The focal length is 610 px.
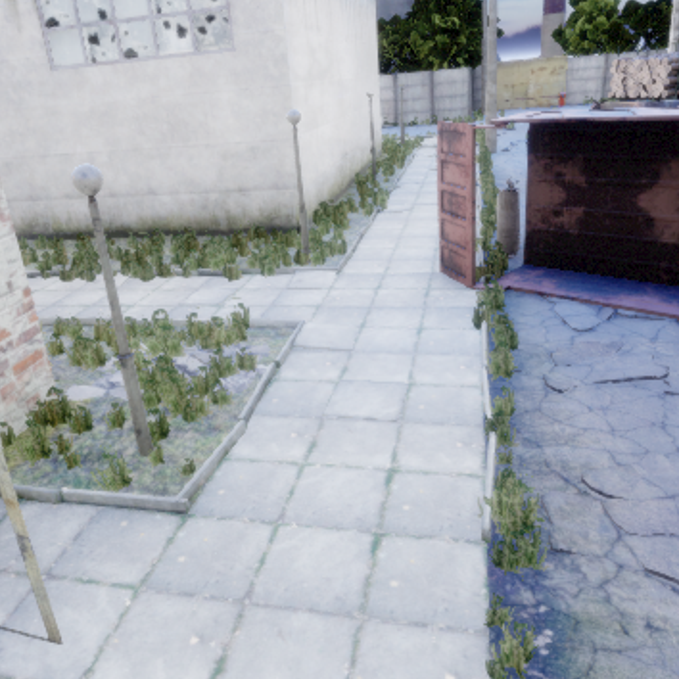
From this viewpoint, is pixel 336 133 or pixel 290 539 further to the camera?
pixel 336 133

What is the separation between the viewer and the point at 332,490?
21.8ft

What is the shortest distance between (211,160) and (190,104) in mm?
1570

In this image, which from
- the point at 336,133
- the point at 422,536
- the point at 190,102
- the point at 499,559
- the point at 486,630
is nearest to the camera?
the point at 486,630

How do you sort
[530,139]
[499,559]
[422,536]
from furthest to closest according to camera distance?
[530,139] → [422,536] → [499,559]

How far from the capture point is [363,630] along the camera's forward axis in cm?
500

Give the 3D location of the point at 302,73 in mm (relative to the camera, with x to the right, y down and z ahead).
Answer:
(-1069, -7443, 16769)

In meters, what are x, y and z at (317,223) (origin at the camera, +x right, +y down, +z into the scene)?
(-0.66, -3.37, 17.50)

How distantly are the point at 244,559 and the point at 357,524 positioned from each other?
1.14m

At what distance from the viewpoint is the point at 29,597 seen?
5.51 metres

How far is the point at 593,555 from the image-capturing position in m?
5.58

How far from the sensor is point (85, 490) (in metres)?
6.67

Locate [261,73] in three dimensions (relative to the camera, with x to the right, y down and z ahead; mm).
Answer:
(-2061, -6994, 15718)

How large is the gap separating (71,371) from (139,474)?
3.57m

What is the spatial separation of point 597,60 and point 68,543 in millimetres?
55800

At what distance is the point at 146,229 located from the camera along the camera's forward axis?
18.2m

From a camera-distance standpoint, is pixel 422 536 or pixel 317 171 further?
pixel 317 171

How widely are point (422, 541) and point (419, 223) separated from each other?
41.5 feet

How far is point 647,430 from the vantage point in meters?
7.27

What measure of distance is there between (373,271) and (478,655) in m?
9.61

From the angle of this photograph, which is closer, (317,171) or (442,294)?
(442,294)

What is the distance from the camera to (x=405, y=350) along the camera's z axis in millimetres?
9699

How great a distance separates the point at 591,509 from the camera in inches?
241
